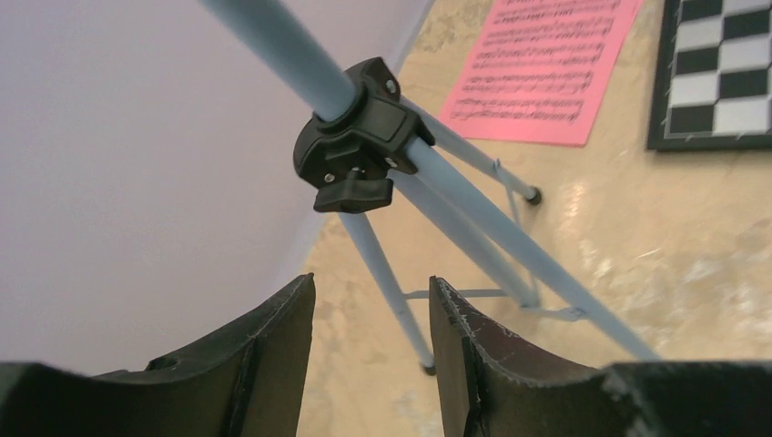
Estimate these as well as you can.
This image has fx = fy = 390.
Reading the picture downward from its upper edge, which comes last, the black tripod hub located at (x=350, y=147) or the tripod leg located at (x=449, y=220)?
the tripod leg
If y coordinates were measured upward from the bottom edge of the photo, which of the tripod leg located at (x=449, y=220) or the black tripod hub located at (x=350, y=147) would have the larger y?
the black tripod hub
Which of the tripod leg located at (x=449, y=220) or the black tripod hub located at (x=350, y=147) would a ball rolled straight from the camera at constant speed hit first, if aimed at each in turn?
the black tripod hub
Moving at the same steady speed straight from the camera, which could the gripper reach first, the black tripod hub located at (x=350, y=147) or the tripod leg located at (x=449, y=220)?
the black tripod hub
